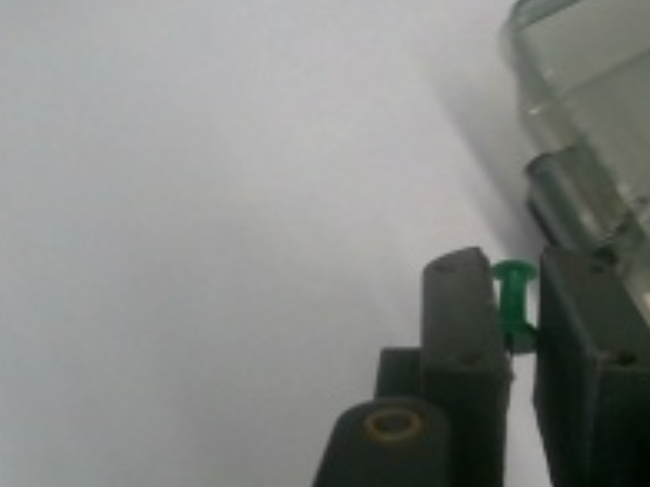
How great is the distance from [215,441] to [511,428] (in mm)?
67

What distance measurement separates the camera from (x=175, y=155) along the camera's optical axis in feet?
0.639

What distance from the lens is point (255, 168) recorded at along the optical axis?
0.188 meters

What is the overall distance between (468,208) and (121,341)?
3.48 inches

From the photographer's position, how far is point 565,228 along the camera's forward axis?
0.443 ft

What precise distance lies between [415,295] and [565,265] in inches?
3.17

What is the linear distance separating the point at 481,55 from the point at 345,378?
8.8 cm

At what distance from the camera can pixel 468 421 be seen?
73 mm

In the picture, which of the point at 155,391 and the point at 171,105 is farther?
the point at 171,105

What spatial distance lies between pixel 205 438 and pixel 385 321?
48 millimetres

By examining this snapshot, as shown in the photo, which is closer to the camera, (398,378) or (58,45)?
(398,378)

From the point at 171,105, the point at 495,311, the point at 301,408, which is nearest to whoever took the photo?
the point at 495,311

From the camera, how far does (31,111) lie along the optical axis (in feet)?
0.688

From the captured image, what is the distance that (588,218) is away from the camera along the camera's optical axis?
12.9 cm

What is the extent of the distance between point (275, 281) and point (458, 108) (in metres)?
0.062

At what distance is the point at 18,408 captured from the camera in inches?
7.18

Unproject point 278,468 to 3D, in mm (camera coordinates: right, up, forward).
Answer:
(-10, -50, 162)

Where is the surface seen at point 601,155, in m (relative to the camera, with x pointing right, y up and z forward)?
(0.049, 0.016, 0.123)

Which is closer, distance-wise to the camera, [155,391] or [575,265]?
[575,265]

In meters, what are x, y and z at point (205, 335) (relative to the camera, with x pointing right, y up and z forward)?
(-0.027, -0.022, 0.176)

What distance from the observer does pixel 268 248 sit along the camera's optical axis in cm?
18.0

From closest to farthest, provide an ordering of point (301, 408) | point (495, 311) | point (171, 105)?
point (495, 311) < point (301, 408) < point (171, 105)

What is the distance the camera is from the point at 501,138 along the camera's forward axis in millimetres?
174
